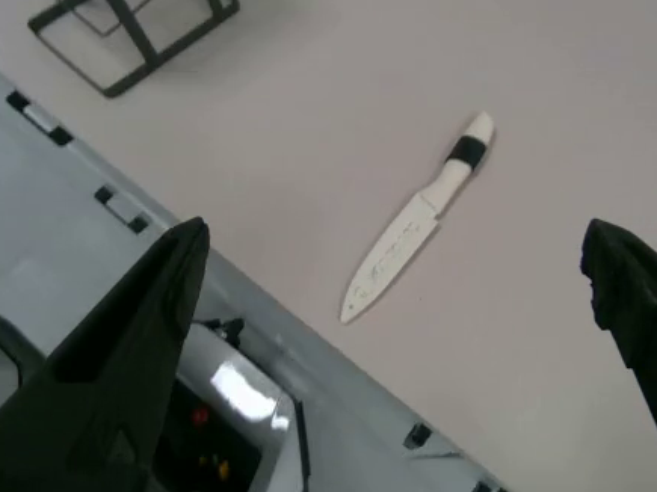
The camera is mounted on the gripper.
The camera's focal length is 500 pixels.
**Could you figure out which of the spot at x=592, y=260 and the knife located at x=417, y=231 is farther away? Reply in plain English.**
Of the spot at x=592, y=260 and the knife located at x=417, y=231, the one with the larger depth is the knife located at x=417, y=231.

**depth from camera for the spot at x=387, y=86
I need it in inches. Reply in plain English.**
The spot at x=387, y=86 lies at roughly 14.6 inches from the camera.

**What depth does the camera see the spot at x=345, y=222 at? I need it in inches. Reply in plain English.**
The spot at x=345, y=222 sits 13.3 inches from the camera.

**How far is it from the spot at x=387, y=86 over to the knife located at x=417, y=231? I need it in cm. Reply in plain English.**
The distance of the spot at x=387, y=86 from the knife located at x=417, y=231 is about 11.9 centimeters.

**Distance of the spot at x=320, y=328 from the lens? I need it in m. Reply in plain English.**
In this image, the depth of the spot at x=320, y=328 is roughly 0.322 meters.

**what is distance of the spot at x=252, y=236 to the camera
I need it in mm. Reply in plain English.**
The spot at x=252, y=236 has a depth from the camera of 343 millimeters.

